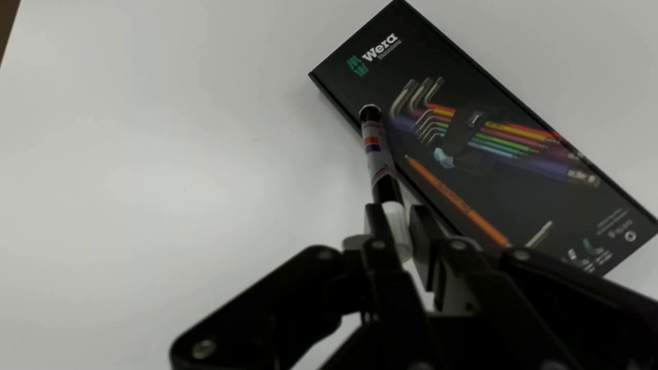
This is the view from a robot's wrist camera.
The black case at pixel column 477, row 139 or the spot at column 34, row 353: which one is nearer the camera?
The black case at pixel column 477, row 139, it seems.
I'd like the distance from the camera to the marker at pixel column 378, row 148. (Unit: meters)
It's 0.229 meters away.
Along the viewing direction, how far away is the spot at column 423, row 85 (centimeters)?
It's about 28.2 centimeters away.
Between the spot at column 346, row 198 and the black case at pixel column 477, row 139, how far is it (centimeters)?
Best guess: 11.2 centimeters.
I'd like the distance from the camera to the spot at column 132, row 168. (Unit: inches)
About 14.8 inches.
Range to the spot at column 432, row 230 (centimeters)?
Roughly 14.2 centimeters from the viewpoint.
